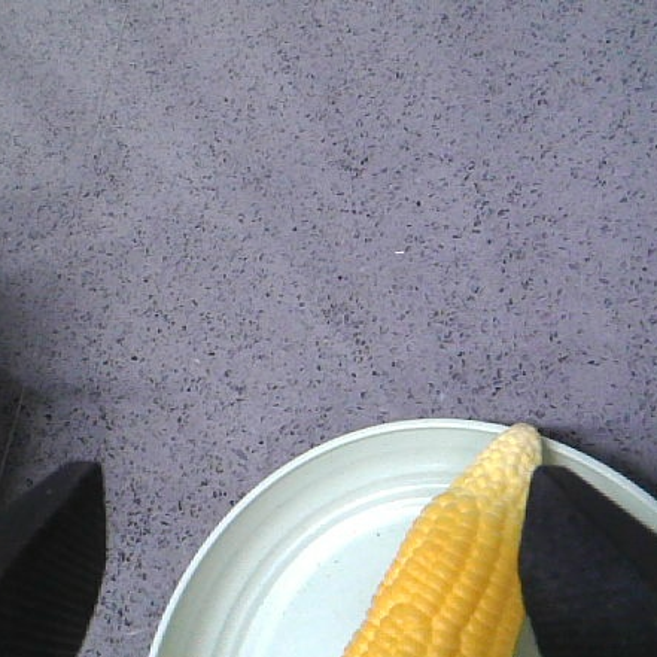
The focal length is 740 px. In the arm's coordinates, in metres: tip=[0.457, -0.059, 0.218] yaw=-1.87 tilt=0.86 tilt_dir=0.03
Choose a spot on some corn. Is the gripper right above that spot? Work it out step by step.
Corn: pixel (431, 648)
Going straight down, the gripper lands at: (446, 590)
Error right in the image ≈ -0.005 m
Error up in the image ≈ -0.015 m
Image right, in the arm's axes = (cos(yaw), sin(yaw)) = (cos(-1.87), sin(-1.87)) = (-0.295, -0.956)
Image up, in the arm's axes = (-sin(yaw), cos(yaw)) = (0.956, -0.295)
Move = error right · image right + error up · image up = -0.005 · (-0.295, -0.956) + (-0.015) · (0.956, -0.295) = (-0.013, 0.009) m
Goal = tip + move = (0.457, -0.059) + (-0.013, 0.009) = (0.444, -0.050) m
Length of the move = √((-0.013)² + 0.009²) = 0.016 m
Lined up (within 0.02 m)? 0.016 < 0.02, so yes
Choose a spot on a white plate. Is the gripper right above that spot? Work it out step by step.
White plate: pixel (265, 610)
Going straight down, the gripper lands at: (446, 590)
Error right in the image ≈ -0.073 m
Error up in the image ≈ -0.001 m
Image right, in the arm's axes = (cos(yaw), sin(yaw)) = (cos(-1.87), sin(-1.87)) = (-0.295, -0.956)
Image up, in the arm's axes = (-sin(yaw), cos(yaw)) = (0.956, -0.295)
Move = error right · image right + error up · image up = -0.073 · (-0.295, -0.956) + (-0.001) · (0.956, -0.295) = (0.021, 0.070) m
Goal = tip + move = (0.457, -0.059) + (0.021, 0.070) = (0.478, 0.011) m
Length of the move = √(0.021² + 0.070²) = 0.073 m
Lined up (within 0.02 m)? 0.073 ≥ 0.02, so no
